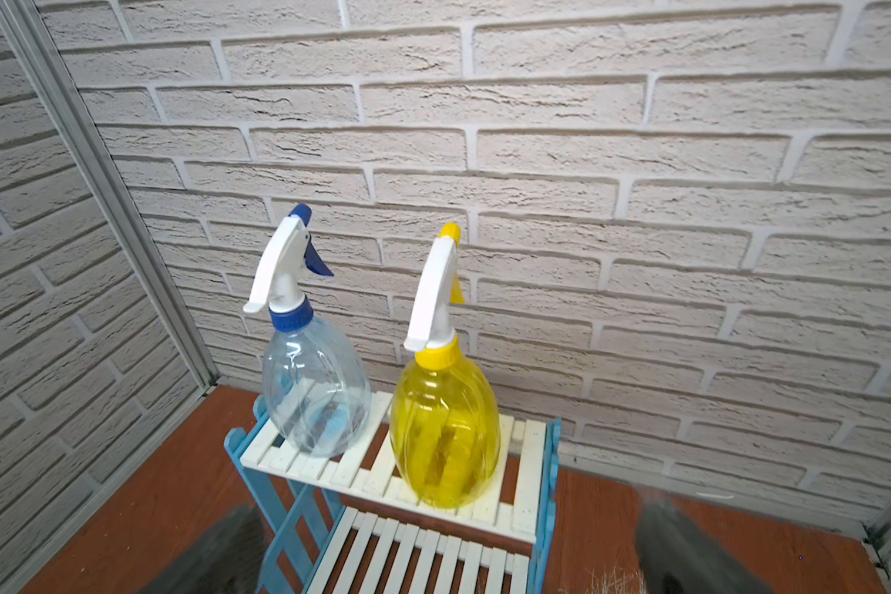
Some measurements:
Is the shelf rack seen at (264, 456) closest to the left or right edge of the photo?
left
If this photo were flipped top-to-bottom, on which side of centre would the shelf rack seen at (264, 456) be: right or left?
left
